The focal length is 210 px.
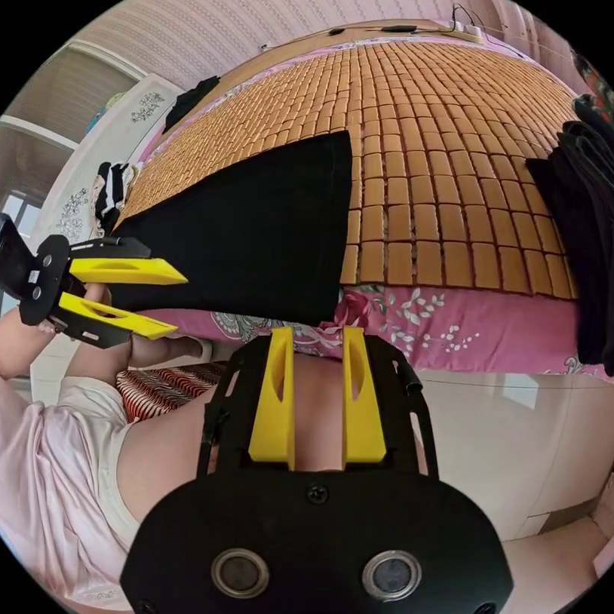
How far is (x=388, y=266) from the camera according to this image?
20.2 cm

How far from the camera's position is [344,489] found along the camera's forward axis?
0.131 ft

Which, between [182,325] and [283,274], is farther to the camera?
[182,325]

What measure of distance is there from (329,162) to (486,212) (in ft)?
0.661

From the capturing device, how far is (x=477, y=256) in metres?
0.163

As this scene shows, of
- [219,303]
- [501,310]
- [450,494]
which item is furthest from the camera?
[219,303]

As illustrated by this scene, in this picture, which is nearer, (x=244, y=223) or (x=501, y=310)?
(x=501, y=310)

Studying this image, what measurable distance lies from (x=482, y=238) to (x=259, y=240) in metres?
0.262

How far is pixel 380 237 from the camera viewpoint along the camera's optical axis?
0.211m

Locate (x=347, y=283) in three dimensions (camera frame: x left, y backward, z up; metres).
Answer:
(-0.042, -0.217, 0.024)

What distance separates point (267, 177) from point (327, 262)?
0.181m

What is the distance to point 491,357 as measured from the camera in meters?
0.162

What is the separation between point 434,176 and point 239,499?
308 mm

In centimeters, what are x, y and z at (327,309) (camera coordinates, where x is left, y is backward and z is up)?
(-2.2, -22.3, -0.3)

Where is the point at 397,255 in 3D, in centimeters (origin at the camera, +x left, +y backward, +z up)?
(-9.0, -20.0, 5.3)

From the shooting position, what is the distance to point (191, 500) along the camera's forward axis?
36mm

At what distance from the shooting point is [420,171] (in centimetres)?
20.6

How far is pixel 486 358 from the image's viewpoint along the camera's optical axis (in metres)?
0.165

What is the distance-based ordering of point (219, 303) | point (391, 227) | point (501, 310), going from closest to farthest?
point (501, 310)
point (391, 227)
point (219, 303)

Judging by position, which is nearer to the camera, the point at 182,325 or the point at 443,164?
the point at 443,164

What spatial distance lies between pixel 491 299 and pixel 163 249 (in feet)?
1.799

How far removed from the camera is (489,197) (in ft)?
0.542

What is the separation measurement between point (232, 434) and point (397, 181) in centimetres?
28.0
